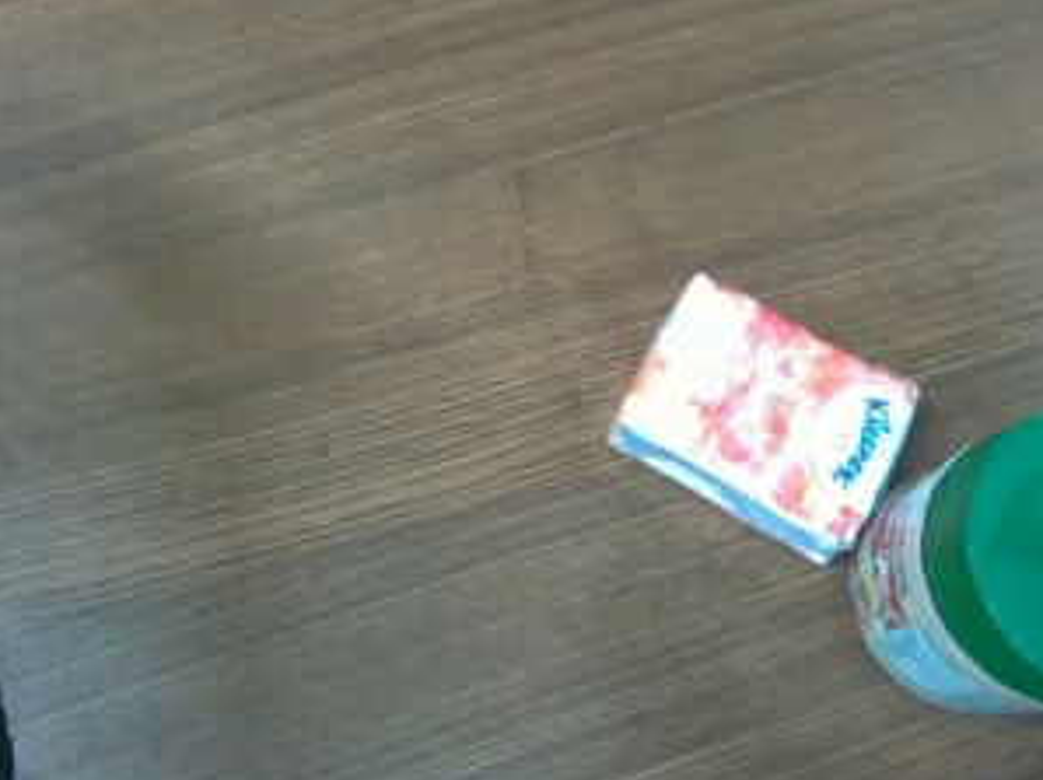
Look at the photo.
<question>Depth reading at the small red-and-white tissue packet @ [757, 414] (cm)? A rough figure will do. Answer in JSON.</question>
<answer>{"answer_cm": 32}</answer>
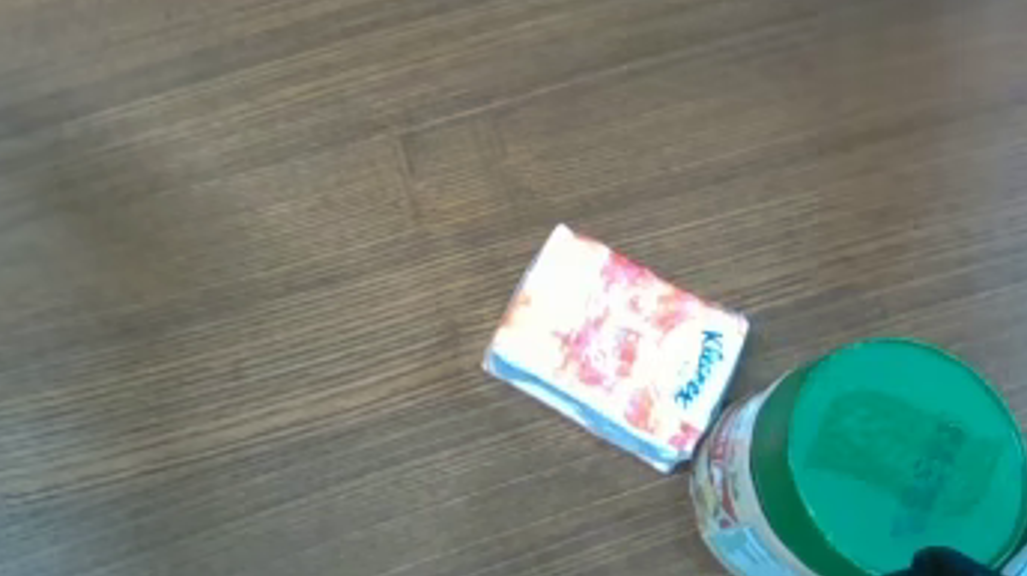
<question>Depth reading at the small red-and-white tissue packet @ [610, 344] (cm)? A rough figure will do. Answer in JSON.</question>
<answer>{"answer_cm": 32}</answer>
